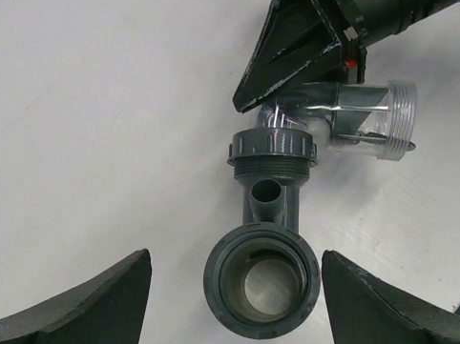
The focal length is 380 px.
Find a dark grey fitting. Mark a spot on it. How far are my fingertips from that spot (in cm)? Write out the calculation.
Where the fingertips would meet: at (232, 259), depth ≈ 14.9 cm
Dark grey fitting: at (261, 273), depth ≈ 32.2 cm
Forward = object depth - fingertip depth = 32.2 - 14.9 = 17.3 cm
Right of the fingertips ≈ 2.3 cm
Down from the fingertips ≈ 3.2 cm
Distance = sqrt(forward^2 + right^2 + down^2) = sqrt(17.3^2 + 2.3^2 + 3.2^2) = 17.7 cm
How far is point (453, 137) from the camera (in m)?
0.341
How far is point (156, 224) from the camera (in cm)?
34.8
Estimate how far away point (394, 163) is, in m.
0.340
